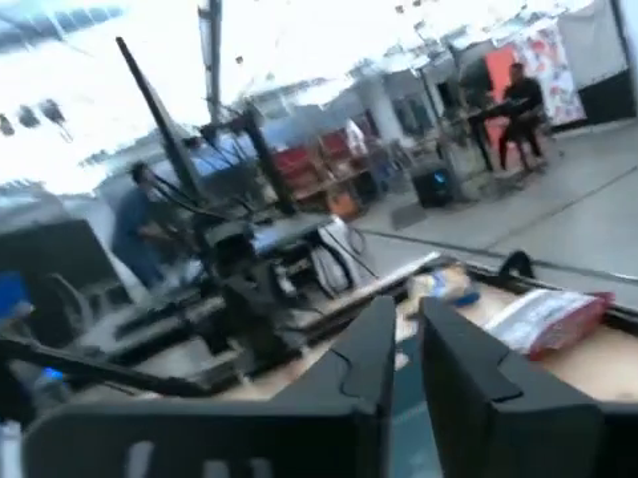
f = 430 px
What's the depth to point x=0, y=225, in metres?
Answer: 4.160 m
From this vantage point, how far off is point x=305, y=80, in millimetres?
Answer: 5528 mm
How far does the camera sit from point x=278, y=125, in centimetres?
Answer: 561.1 cm
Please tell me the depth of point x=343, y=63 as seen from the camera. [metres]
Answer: 5.567 m
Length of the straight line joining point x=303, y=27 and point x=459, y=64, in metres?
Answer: 2.041 m
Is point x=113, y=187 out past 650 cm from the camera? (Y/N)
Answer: N
